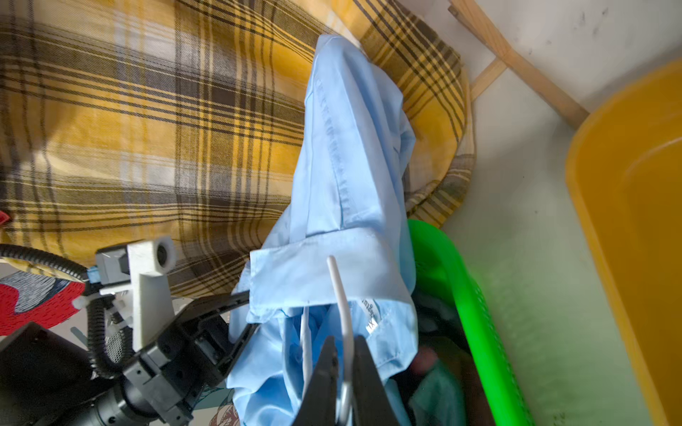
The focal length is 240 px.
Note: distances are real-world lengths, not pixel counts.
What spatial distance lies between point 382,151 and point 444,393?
17.3 centimetres

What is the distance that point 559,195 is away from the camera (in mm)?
210

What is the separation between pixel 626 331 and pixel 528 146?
0.553 feet

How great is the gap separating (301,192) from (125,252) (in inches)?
5.89

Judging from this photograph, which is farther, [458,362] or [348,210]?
[458,362]

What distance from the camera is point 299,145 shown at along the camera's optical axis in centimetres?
30.5

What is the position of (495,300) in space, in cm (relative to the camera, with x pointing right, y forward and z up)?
(14.9, 23.4, -8.2)

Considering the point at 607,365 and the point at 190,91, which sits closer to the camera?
the point at 607,365

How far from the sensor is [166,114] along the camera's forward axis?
0.811ft

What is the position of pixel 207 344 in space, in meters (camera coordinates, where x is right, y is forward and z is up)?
(-0.119, 0.210, -0.110)

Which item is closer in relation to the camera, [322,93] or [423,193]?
[322,93]

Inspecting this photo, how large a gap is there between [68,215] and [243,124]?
18.9 centimetres

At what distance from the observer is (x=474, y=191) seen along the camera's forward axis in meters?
0.274

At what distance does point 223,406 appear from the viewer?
0.694 m

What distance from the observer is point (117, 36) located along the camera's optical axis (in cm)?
21.8

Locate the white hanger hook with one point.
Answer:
(341, 294)

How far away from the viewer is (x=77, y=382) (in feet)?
0.637

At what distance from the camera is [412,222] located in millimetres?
217
